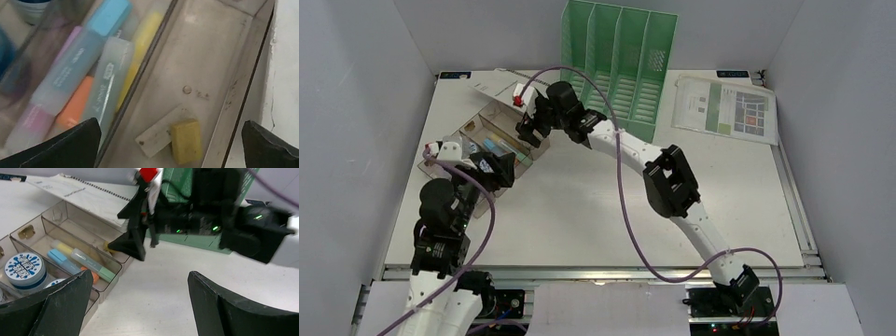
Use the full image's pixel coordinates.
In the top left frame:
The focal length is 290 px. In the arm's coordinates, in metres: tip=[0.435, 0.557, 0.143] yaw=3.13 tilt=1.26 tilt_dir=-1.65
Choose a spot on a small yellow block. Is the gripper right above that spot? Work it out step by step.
Small yellow block: pixel (186, 142)
Going straight down, the gripper lands at: (151, 155)
Gap right in the image: about 0.027 m
Gap up in the image: about 0.010 m
Image right, in the arm's axes = (cos(yaw), sin(yaw)) = (cos(3.13), sin(3.13)) = (-1.000, 0.012)
Image up, in the arm's axes = (-sin(yaw), cos(yaw)) = (-0.012, -1.000)
Move = gap right * image right + gap up * image up = 0.027 * (-1.000, 0.012) + 0.010 * (-0.012, -1.000) = (-0.027, -0.010) m
Target = tip + move = (0.435, 0.557) + (-0.027, -0.010) = (0.408, 0.547) m
Length of the move = sqrt((-0.027)^2 + (-0.010)^2) = 0.029 m
Lined up (within 0.02 m)? 0.029 >= 0.02, so no
